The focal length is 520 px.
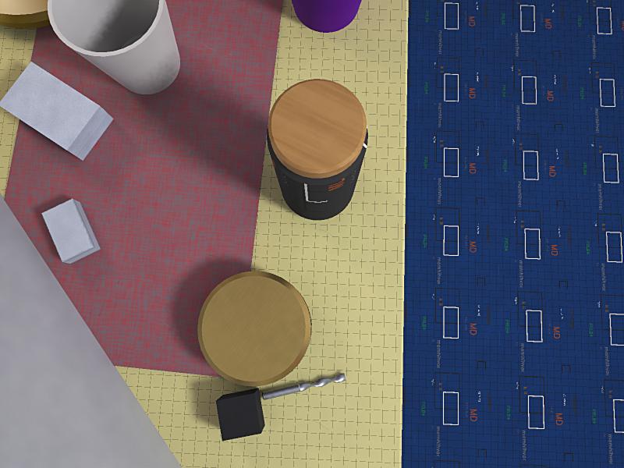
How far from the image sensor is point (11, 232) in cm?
41.2

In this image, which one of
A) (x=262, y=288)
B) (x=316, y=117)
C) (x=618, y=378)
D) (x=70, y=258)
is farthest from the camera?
(x=618, y=378)

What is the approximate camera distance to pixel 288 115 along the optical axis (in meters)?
0.298

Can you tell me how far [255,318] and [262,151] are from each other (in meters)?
0.144

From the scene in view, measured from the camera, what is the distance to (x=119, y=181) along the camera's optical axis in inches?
17.40

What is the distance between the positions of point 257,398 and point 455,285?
2.810 ft

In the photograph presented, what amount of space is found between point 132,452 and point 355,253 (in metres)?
0.219

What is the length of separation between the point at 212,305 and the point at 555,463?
1031 mm

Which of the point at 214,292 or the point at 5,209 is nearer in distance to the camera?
the point at 214,292

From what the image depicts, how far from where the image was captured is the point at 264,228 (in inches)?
17.17

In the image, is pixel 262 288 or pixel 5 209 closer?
pixel 262 288

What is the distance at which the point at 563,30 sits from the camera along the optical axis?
126.0 cm

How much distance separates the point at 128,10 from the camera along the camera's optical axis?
428 millimetres

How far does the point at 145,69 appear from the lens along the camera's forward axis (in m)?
0.401

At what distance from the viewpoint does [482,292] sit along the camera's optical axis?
3.838 ft

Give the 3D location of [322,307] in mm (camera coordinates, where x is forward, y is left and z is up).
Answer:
(426, -9, -60)

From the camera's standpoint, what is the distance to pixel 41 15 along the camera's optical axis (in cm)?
44.8

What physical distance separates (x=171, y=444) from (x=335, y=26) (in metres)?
0.369

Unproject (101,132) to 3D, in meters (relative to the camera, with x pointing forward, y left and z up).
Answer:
(0.445, 0.179, 0.086)

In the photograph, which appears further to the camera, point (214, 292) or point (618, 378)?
point (618, 378)

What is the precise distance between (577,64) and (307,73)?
104.8 cm

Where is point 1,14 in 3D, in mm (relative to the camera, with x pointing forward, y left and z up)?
(447, 264, 187)

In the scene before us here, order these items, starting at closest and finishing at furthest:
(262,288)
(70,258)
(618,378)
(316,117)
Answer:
(316,117) < (262,288) < (70,258) < (618,378)
